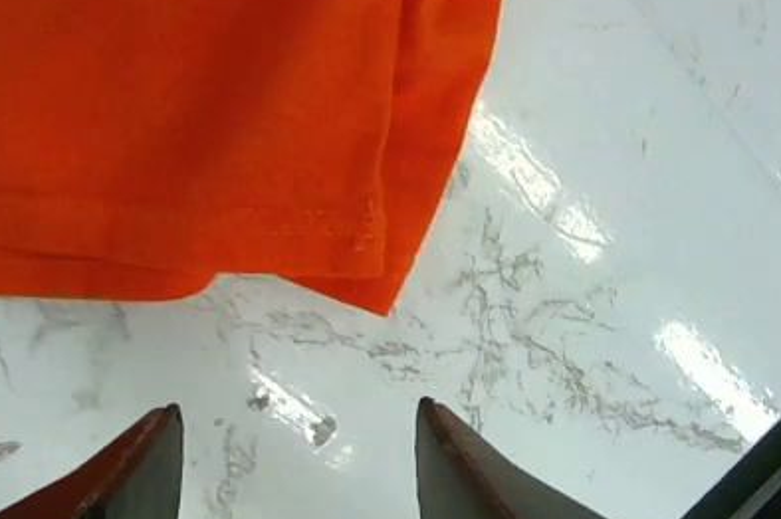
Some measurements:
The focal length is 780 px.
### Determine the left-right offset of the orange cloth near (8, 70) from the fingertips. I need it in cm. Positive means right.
-7.6

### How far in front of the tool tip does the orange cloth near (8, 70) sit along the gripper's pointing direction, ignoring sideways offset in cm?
10.0

